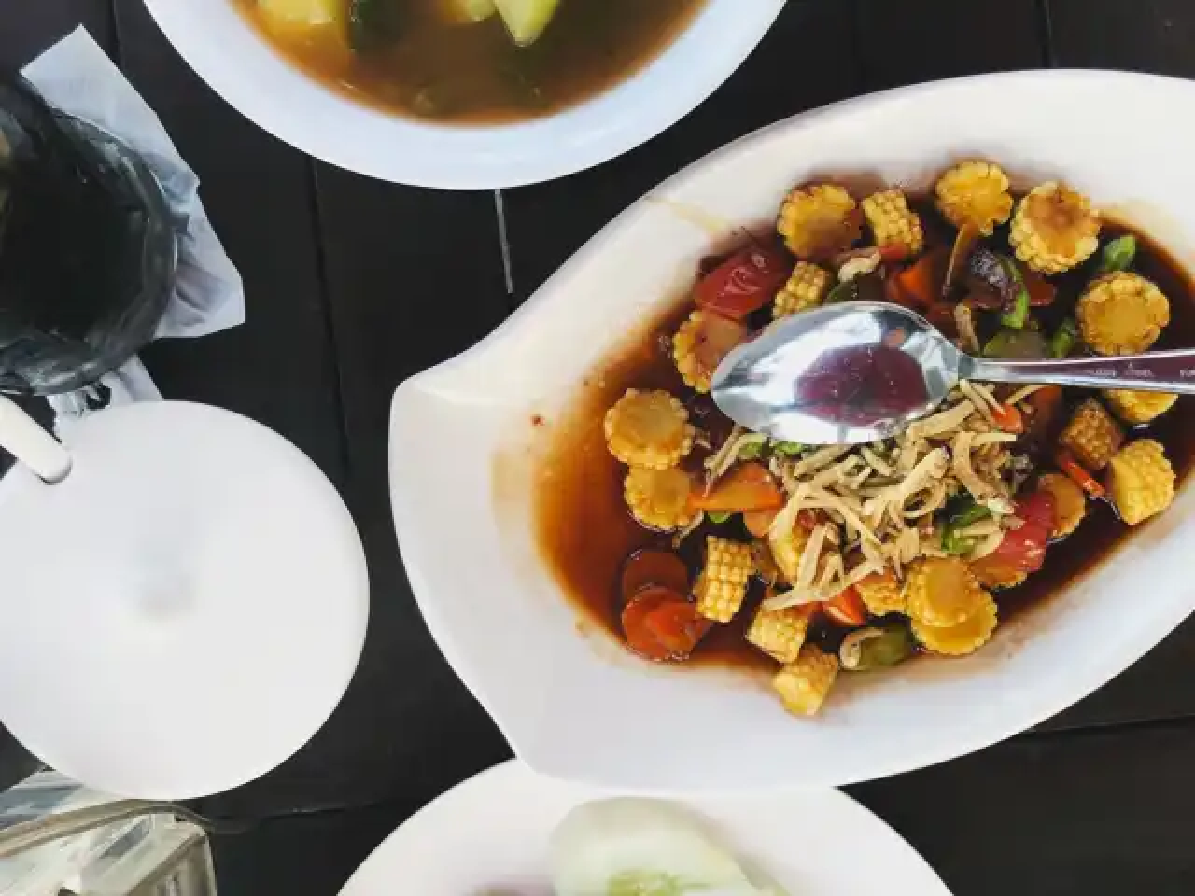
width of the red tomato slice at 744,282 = 1.6cm
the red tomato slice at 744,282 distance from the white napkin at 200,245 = 15.4cm
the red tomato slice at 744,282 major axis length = 2.7cm
